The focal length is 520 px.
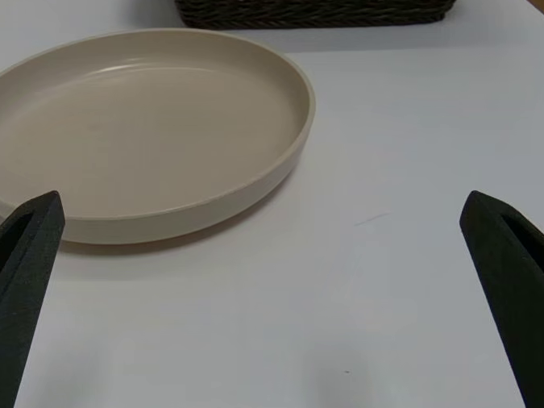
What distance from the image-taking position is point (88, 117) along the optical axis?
330 millimetres

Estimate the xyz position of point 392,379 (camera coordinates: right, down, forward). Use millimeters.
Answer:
(47, 70, 210)

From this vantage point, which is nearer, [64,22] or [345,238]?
[345,238]

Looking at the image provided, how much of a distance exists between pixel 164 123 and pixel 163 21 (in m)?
0.185

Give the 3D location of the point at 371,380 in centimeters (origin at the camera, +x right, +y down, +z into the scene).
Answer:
(3.9, 7.0, 20.8)

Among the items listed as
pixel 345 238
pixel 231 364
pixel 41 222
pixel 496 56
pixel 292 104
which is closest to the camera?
pixel 41 222

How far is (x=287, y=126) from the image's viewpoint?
31.9cm

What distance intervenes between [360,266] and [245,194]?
0.065m

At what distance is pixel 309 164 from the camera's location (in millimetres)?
315

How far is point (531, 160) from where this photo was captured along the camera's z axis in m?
0.331

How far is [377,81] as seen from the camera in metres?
0.398

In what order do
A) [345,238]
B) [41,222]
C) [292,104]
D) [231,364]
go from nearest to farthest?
[41,222] → [231,364] → [345,238] → [292,104]

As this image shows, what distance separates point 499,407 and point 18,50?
1.372 feet

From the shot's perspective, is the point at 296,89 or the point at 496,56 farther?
the point at 496,56

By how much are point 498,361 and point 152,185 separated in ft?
0.611

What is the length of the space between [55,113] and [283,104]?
14.8 centimetres

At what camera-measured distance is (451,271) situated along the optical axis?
0.257 m

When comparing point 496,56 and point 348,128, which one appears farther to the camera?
point 496,56

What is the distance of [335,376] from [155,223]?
10.1cm

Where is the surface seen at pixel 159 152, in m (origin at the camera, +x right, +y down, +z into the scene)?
(-0.068, -0.030, 0.307)

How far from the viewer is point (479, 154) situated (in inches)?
13.15

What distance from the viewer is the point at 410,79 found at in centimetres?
40.2

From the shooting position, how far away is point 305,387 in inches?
8.01
